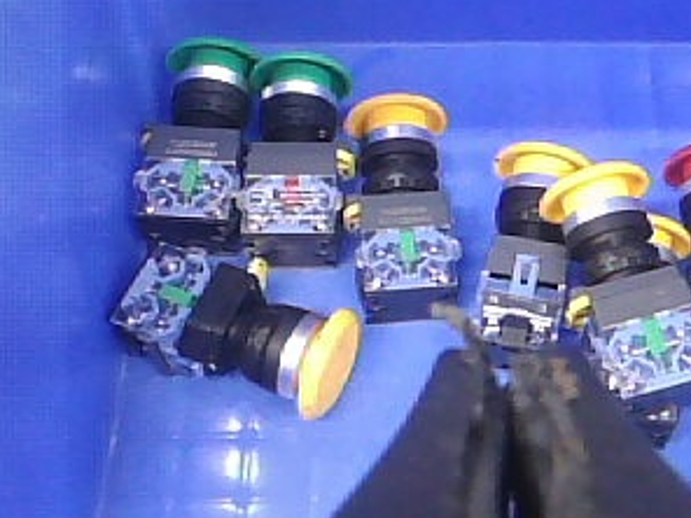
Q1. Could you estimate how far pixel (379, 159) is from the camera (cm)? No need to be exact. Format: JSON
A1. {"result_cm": 42}

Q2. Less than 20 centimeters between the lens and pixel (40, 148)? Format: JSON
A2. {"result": false}

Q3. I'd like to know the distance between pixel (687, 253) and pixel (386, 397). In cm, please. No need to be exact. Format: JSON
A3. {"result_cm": 12}

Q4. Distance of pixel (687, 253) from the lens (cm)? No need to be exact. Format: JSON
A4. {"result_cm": 40}

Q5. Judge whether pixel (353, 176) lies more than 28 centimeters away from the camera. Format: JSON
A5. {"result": true}

